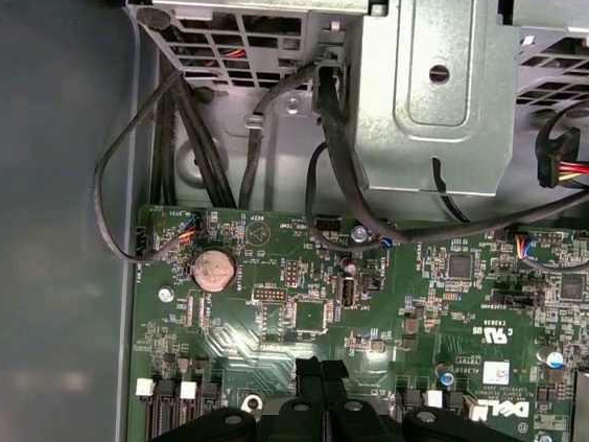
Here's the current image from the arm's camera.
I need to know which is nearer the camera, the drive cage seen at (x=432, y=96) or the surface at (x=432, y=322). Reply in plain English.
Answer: Checking the drive cage seen at (x=432, y=96) against the surface at (x=432, y=322), the one with less depth is the drive cage seen at (x=432, y=96).
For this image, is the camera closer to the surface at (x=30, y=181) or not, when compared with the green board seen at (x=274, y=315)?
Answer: Yes.
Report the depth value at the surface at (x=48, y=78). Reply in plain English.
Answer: The z-distance from the camera to the surface at (x=48, y=78) is 5 inches.
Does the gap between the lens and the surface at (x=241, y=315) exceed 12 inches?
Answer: No.
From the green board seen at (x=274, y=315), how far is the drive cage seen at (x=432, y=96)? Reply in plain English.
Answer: Measured in 3D, the distance from the green board seen at (x=274, y=315) to the drive cage seen at (x=432, y=96) is 5 inches.
